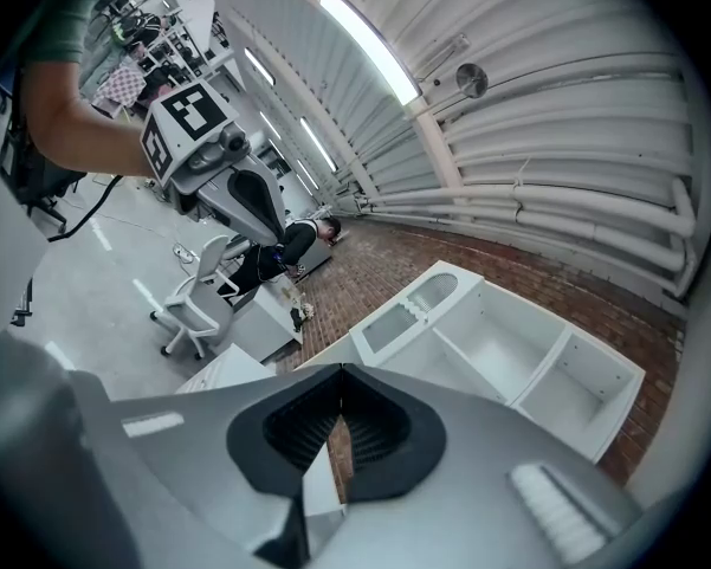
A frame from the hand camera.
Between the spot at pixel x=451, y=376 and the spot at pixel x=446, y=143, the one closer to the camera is the spot at pixel x=451, y=376.
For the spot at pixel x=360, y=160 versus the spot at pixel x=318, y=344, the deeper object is the spot at pixel x=360, y=160.
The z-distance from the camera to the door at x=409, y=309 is 0.82 m.
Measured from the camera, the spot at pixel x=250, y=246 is 1.44 m away.
